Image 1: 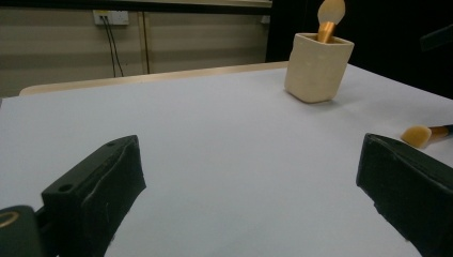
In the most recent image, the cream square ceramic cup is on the right.
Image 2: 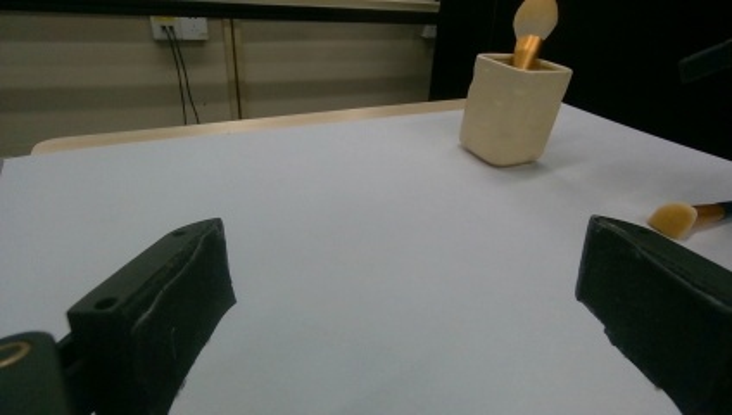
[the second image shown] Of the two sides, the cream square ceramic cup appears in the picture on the right.
